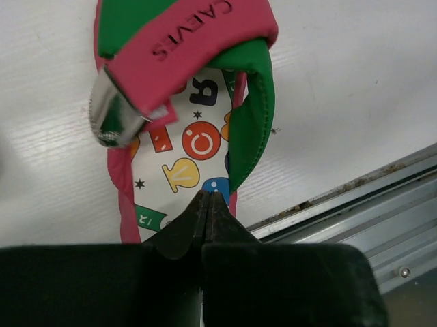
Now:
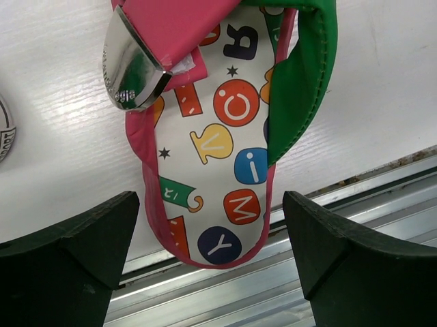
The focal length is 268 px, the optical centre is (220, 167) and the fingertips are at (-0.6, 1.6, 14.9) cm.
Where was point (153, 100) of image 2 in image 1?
[133, 139]
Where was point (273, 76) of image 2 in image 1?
[231, 119]
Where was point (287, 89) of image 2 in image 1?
[241, 129]
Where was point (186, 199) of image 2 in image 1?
[159, 224]
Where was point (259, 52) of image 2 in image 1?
[218, 100]
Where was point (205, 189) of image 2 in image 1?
[176, 215]
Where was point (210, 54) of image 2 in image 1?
[179, 101]
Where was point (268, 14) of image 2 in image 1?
[225, 71]
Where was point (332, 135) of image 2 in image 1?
[285, 166]
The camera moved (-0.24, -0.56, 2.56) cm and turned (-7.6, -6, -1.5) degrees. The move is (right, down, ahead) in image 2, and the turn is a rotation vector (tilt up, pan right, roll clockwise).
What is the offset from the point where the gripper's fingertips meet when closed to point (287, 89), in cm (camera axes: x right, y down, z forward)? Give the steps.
In image 1: (241, 129)
Lens distortion: small
With the camera's turn undone = (241, 129) rotated by (7.6, 6, 1.5) degrees = (272, 92)
Disparity in x = 272 - 287 = -15 px
Pixels from centre = 272 - 220 = 52 px
Depth = (focal length * move right - pixels from centre * move ahead) / disparity = (268 * (-0.24) - 52 * 2.56) / (-15) = (-64.32 - 133.12) / (-15) = -197.44 / (-15) = 13.2 cm
Right of the camera = (x - centre x) * depth / focal length = (287 - 220) * 13.2 / 268 = 3.3 cm
Down from the camera = (y - centre y) * depth / focal length = (89 - 167) * 13.2 / 268 = -3.8 cm
Offset = (right, down, depth) - fingertips = (3.3, -3.8, 13.2) - (-0.6, 1.6, 14.9) = (3.9, -5.4, -1.7) cm
Between the fingers? no
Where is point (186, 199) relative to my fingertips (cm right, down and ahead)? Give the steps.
In image 1: (159, 224)
Lens distortion: small
With the camera's turn undone = (159, 224) rotated by (7.6, 6, 1.5) degrees = (188, 186)
Disparity in y = 186 - 199 = -13 px
Pixels from centre = 186 - 167 = 19 px
Depth = (focal length * move down - pixels from centre * move ahead) / disparity = (268 * (-0.56) - 19 * 2.56) / (-13) = (-150.08 - 48.64) / (-13) = -198.72 / (-13) = 15.3 cm
Right of the camera = (x - centre x) * depth / focal length = (186 - 220) * 15.3 / 268 = -1.9 cm
Down from the camera = (y - centre y) * depth / focal length = (199 - 167) * 15.3 / 268 = 1.8 cm
Offset = (right, down, depth) - fingertips = (-1.9, 1.8, 15.3) - (-0.6, 1.6, 14.9) = (-1.3, 0.2, 0.4) cm
Between the fingers? yes
